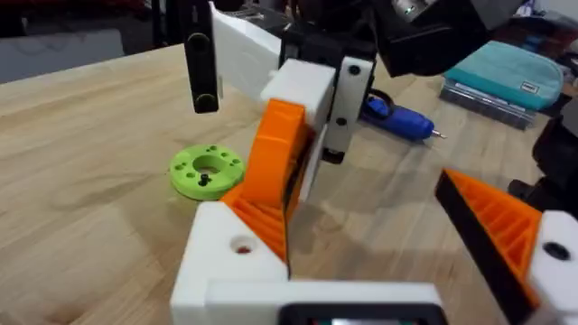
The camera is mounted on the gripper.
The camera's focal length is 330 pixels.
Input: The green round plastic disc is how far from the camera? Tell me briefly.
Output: The depth is 40.8 cm.
